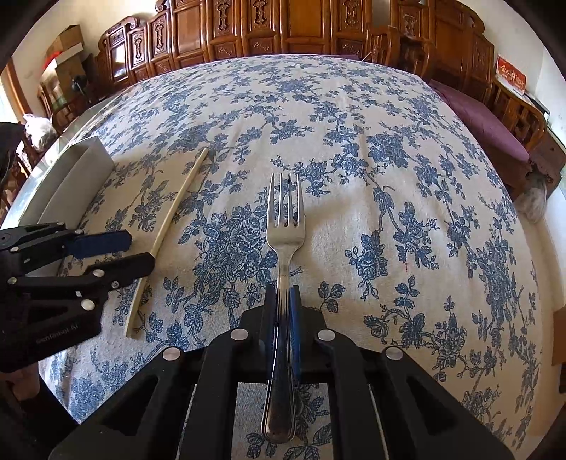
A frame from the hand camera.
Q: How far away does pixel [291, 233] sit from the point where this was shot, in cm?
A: 15.0 cm
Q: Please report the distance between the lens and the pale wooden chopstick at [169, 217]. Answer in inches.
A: 6.6 in
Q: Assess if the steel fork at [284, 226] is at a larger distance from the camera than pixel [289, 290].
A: yes
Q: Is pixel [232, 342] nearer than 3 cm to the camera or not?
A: no
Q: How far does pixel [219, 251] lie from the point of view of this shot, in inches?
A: 5.9 in
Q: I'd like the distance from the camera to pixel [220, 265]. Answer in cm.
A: 14.4 cm
